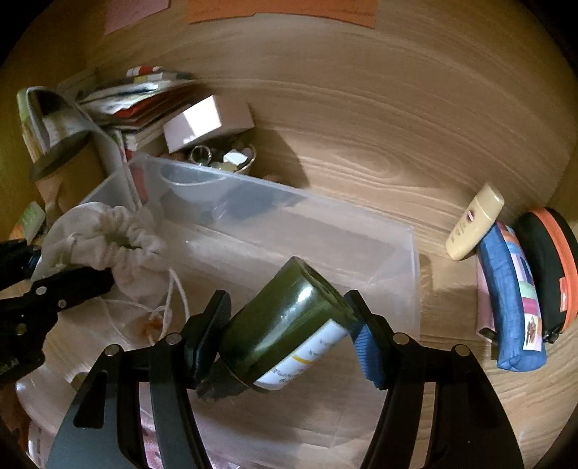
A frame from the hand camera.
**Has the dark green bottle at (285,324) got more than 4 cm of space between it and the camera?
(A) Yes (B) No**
A

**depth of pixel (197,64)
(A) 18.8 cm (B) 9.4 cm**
A

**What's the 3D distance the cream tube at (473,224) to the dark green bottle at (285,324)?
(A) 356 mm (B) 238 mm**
B

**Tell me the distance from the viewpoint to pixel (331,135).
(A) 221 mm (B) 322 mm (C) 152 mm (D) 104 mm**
A

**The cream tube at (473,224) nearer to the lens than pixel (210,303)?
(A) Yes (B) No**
B

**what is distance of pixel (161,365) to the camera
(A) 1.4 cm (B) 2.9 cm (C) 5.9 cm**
C

